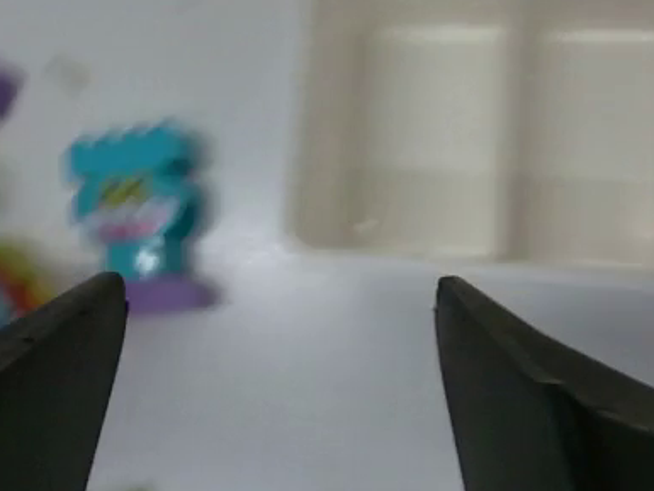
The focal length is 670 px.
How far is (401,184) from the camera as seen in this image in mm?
354

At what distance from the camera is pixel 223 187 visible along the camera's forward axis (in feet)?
1.22

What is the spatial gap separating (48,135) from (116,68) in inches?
2.25

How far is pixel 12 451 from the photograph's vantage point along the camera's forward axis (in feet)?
0.31

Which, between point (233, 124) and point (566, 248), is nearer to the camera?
point (566, 248)

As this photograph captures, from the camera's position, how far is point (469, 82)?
351 millimetres

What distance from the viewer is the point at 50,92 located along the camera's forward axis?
15.33 inches

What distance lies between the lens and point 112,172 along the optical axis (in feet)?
1.14

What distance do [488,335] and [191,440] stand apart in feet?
0.96

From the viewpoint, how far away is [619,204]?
1.104ft

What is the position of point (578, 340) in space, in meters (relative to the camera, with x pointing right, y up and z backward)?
(0.126, -0.047, -0.341)

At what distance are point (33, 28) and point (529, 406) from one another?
0.40 meters

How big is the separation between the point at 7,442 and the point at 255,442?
283 millimetres

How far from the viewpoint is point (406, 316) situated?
1.161 feet

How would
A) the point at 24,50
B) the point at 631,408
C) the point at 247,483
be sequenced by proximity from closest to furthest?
the point at 631,408
the point at 247,483
the point at 24,50

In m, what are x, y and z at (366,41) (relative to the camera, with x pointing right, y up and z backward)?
(0.021, 0.112, -0.361)

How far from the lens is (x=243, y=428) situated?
365 millimetres

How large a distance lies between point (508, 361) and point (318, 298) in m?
0.27

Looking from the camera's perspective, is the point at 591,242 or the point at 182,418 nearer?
the point at 591,242

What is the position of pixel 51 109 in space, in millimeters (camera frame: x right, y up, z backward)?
(-165, 81, -389)

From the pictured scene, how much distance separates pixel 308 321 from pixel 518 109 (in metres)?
0.16

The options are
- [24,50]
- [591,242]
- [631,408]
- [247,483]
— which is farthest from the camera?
[24,50]
